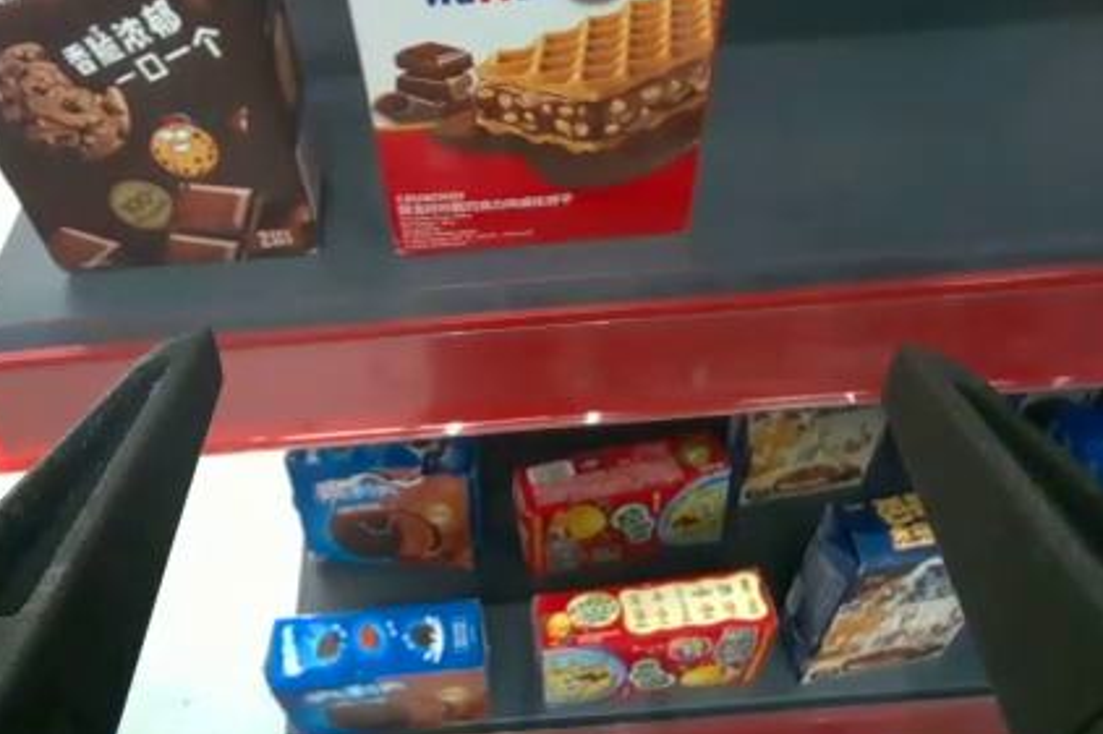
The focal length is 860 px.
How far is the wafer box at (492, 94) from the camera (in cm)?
23.8
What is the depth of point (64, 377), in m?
0.264
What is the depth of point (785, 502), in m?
0.652
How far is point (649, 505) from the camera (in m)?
0.593
